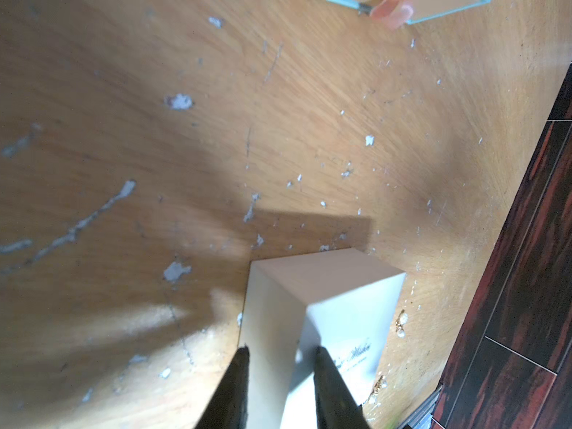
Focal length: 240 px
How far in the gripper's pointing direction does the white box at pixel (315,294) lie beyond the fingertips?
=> 0.6 centimeters.
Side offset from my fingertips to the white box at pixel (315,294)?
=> 1.5 centimeters to the right.
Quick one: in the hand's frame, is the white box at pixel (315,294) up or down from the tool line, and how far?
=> 2.5 centimeters up.
